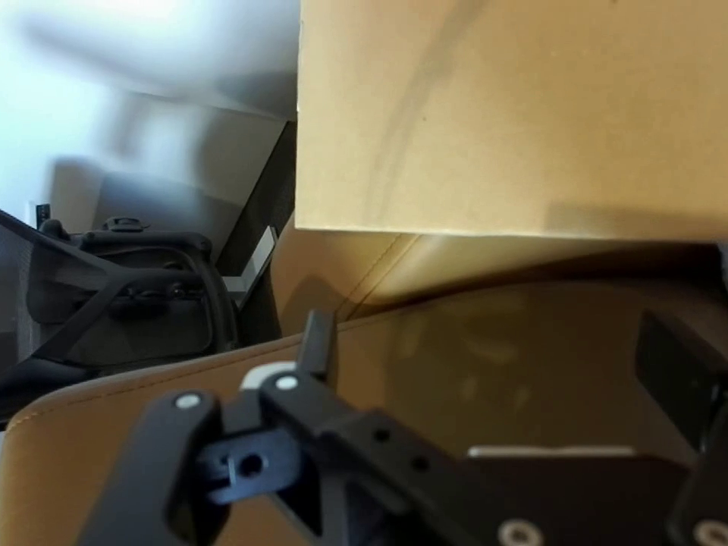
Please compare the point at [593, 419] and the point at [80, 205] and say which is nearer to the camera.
point at [593, 419]
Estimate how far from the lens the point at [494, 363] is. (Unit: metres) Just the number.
0.256
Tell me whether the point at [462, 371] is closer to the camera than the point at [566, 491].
No.
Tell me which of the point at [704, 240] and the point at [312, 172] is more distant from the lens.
point at [312, 172]
